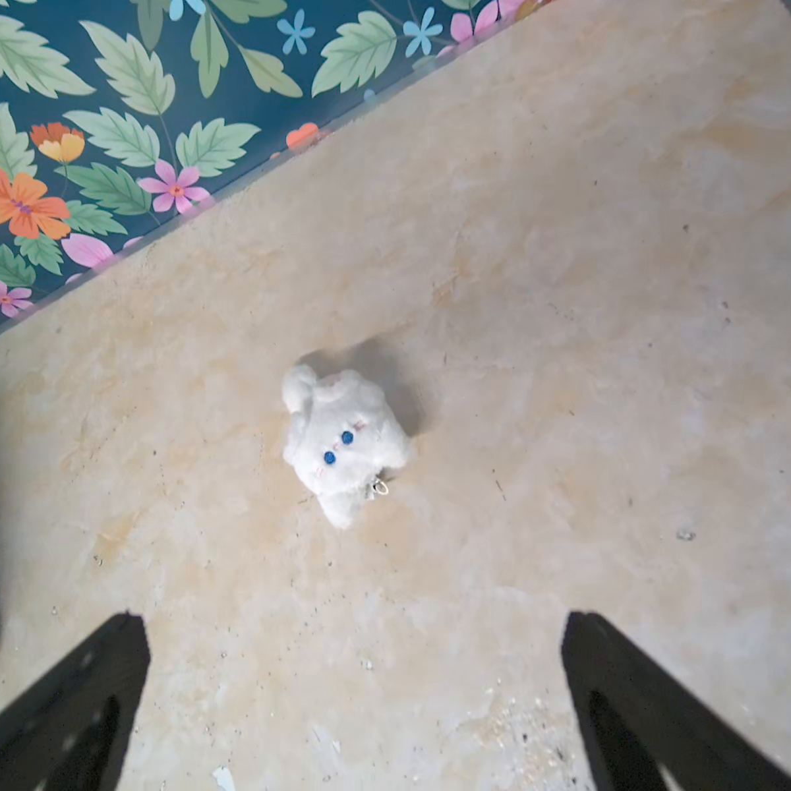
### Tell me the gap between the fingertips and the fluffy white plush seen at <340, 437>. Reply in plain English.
Distance from the fingertips to the fluffy white plush seen at <340, 437>: 163 mm.

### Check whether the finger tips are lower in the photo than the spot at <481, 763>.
No.

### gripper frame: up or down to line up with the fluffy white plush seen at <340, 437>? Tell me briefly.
It's down in the gripper's frame.

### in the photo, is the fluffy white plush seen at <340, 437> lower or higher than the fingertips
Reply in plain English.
The fluffy white plush seen at <340, 437> is higher in the photo.

